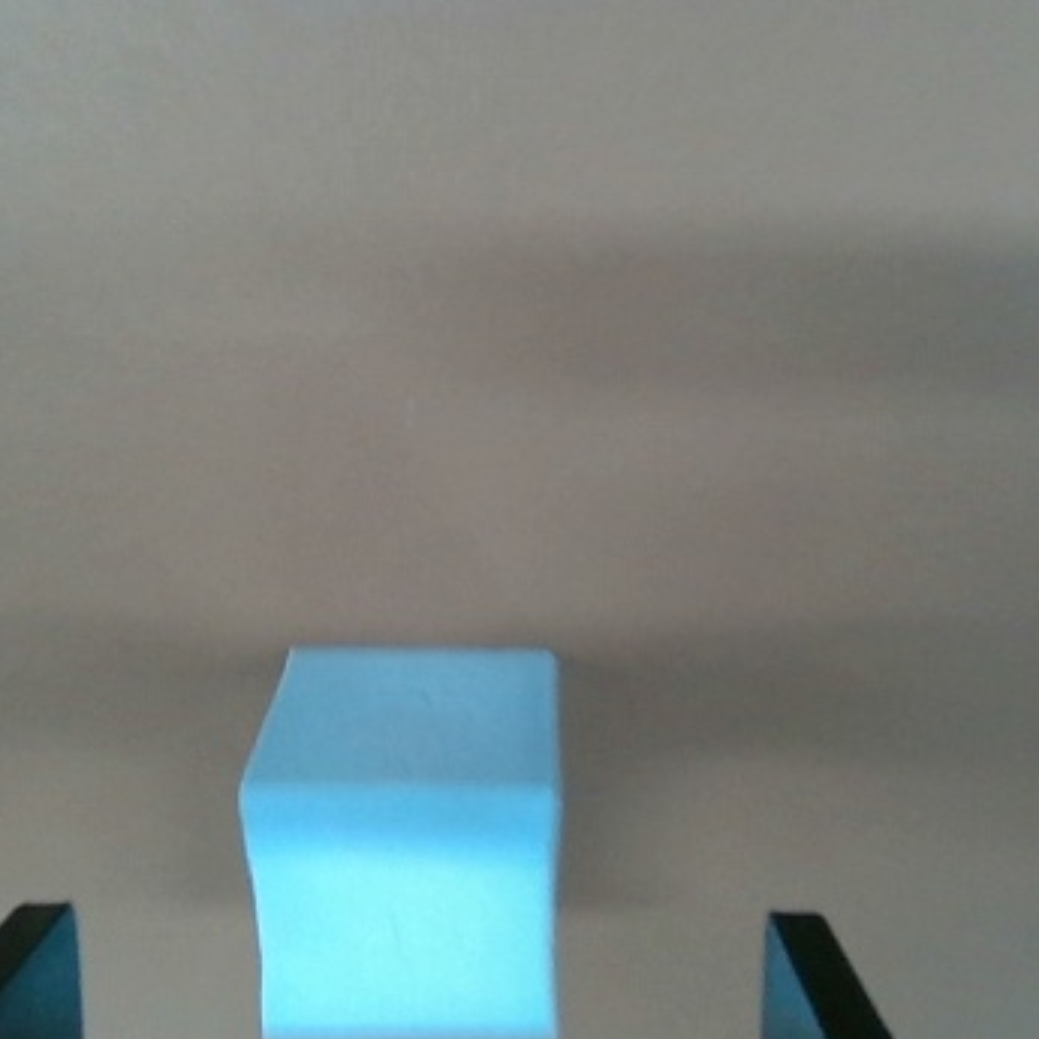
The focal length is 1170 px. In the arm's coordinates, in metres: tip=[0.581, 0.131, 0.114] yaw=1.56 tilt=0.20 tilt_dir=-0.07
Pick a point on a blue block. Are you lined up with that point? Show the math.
Blue block: pixel (399, 787)
Going straight down, the gripper lands at: (464, 614)
Gap right in the image ≈ -0.011 m
Gap up in the image ≈ -0.012 m
Image right, in the arm's axes = (cos(yaw), sin(yaw)) = (cos(1.56), sin(1.56)) = (0.011, 1.000)
Image up, in the arm's axes = (-sin(yaw), cos(yaw)) = (-1.000, 0.011)
Move = gap right × image right + gap up × image up = -0.011 × (0.011, 1.000) + (-0.012) × (-1.000, 0.011) = (0.012, -0.011) m
New position = tip + move = (0.581, 0.131) + (0.012, -0.011) = (0.593, 0.120) m
Length of the move = √(0.012² + (-0.011)²) = 0.016 m
Lined up (within 0.02 m)? 0.016 < 0.02, so yes
